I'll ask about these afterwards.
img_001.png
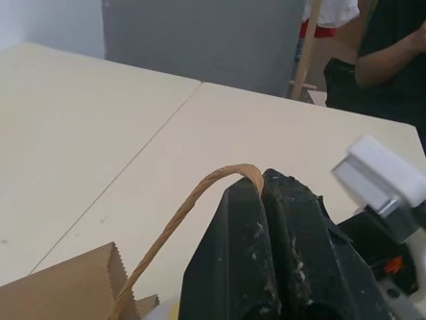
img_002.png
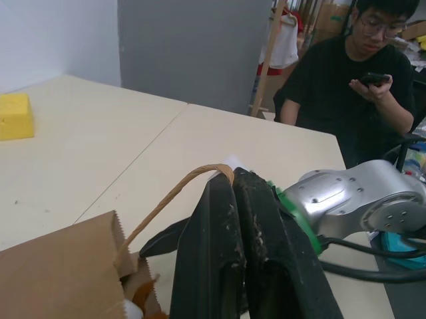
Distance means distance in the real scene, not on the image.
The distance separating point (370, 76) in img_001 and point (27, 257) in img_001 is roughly 34.2 inches.
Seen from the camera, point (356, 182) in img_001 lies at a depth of 6.3 inches.
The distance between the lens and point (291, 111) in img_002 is 38.5 inches.
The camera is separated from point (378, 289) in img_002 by 11.5 inches.
